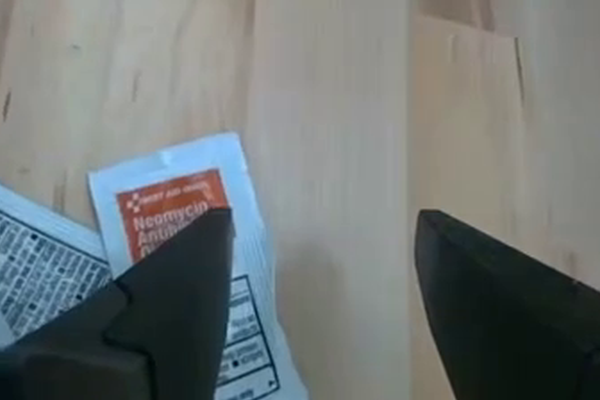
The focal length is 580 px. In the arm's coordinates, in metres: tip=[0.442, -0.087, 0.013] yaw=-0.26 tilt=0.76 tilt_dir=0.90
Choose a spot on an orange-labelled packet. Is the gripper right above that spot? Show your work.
Orange-labelled packet: pixel (250, 250)
Going straight down, the gripper lands at: (281, 244)
Error right in the image ≈ -0.008 m
Error up in the image ≈ -0.002 m
Image right, in the arm's axes = (cos(yaw), sin(yaw)) = (cos(-0.26), sin(-0.26)) = (0.966, -0.257)
Image up, in the arm's axes = (-sin(yaw), cos(yaw)) = (0.257, 0.966)
Move = error right × image right + error up × image up = -0.008 × (0.966, -0.257) + (-0.002) × (0.257, 0.966) = (-0.008, 0.000) m
Target = tip + move = (0.442, -0.087) + (-0.008, 0.000) = (0.434, -0.087) m
Length of the move = √((-0.008)² + 0.000²) = 0.008 m
Lined up (within 0.02 m)? 0.008 < 0.02, so yes
